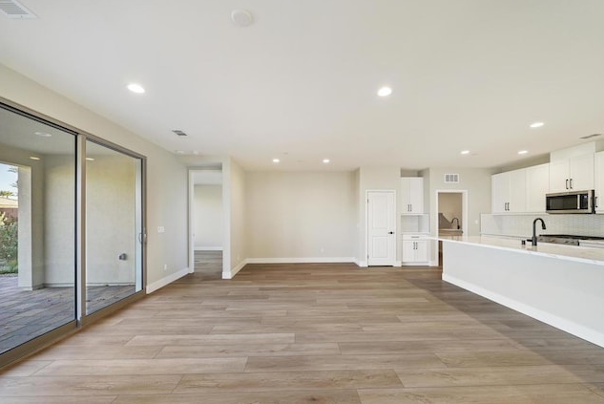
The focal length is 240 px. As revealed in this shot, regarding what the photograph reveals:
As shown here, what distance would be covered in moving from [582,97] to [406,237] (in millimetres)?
4462

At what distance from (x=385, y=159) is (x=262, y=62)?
14.2 ft

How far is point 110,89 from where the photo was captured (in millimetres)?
2518

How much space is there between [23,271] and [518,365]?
515 centimetres

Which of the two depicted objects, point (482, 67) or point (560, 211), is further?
point (560, 211)

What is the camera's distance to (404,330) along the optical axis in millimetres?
2829

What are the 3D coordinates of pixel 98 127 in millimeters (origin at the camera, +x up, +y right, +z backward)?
(1010, -2754, -3254)

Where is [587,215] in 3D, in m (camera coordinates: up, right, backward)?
(-0.26, 5.59, -4.65)

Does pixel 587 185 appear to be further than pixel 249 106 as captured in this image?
Yes

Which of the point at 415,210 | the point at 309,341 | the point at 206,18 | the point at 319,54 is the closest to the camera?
the point at 206,18

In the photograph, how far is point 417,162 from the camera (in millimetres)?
5965

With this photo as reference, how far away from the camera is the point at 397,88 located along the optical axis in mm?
2453

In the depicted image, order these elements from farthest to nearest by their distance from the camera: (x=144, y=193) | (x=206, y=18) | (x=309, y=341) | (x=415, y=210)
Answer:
(x=415, y=210), (x=144, y=193), (x=309, y=341), (x=206, y=18)

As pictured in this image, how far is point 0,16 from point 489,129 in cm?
530

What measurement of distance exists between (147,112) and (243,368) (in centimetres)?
317

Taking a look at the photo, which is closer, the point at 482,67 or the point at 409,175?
the point at 482,67

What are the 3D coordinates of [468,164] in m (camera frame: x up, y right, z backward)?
(0.97, 4.33, -6.16)

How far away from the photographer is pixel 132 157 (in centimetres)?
407

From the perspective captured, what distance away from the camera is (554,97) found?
8.69 ft

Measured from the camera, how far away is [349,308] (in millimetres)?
3516

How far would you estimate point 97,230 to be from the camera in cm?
371

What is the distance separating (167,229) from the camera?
489cm

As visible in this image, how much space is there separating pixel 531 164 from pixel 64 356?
29.9ft
